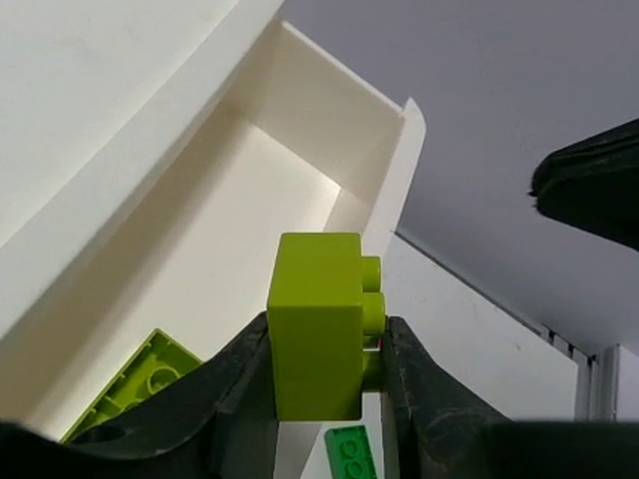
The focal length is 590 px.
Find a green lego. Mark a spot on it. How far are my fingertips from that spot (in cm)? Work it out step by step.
Where the fingertips would meet: pixel (332, 328), depth ~ 14.9 cm
Green lego: pixel (326, 300), depth ~ 12.7 cm
Forward = object depth - fingertip depth = 12.7 - 14.9 = -2.2 cm
Right of the fingertips ~ 0.0 cm
Down from the fingertips ~ -0.8 cm
Distance = sqrt(forward**2 + right**2 + down**2) = sqrt((-2.2)**2 + 0.0**2 + (-0.8)**2) = 2.3 cm
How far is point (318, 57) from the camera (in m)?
0.306
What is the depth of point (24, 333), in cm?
15.2
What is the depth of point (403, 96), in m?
0.565
